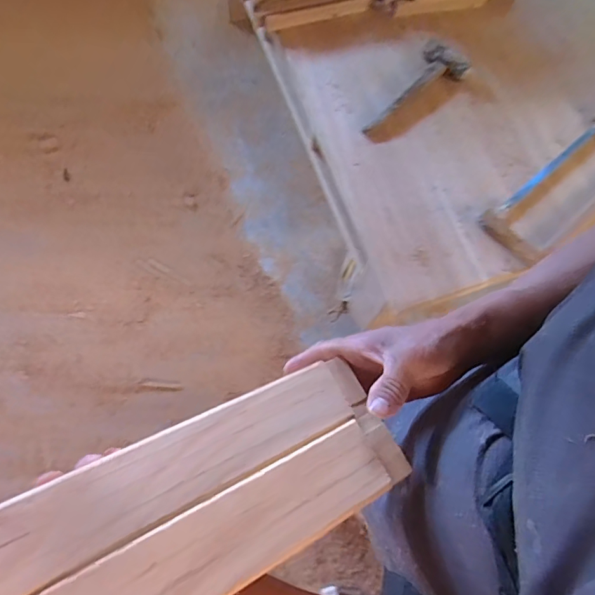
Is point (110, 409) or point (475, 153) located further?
point (110, 409)

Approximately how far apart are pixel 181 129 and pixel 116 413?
3.283ft

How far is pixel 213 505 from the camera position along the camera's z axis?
12.04 inches

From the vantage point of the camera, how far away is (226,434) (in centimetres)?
33.4

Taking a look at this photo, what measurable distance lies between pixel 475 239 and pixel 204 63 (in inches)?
52.55

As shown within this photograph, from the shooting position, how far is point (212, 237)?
1.542m

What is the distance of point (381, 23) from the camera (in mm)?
1043

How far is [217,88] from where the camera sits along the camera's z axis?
5.061ft

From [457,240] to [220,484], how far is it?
765 mm

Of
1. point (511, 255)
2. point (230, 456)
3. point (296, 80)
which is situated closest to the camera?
point (230, 456)

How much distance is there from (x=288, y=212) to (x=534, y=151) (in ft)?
2.408

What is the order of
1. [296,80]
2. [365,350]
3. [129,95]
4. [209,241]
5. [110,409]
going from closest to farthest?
[365,350], [296,80], [110,409], [209,241], [129,95]

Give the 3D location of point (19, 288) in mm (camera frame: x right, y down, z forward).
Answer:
(-907, -30, 1456)

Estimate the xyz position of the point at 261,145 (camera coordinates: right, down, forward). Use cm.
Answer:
(-12.6, -54.0, 156.1)

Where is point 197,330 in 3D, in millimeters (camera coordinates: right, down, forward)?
(-325, 107, 1448)

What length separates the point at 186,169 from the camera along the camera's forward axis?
159.8cm

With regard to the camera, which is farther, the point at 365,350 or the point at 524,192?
the point at 524,192

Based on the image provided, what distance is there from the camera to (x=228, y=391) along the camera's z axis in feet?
4.535

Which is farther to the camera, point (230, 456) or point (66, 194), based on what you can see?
point (66, 194)

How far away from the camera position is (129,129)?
1644mm

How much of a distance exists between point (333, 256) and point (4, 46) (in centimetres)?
170.5

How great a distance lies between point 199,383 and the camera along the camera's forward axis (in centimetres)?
140.3

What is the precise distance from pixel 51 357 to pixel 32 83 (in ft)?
3.984
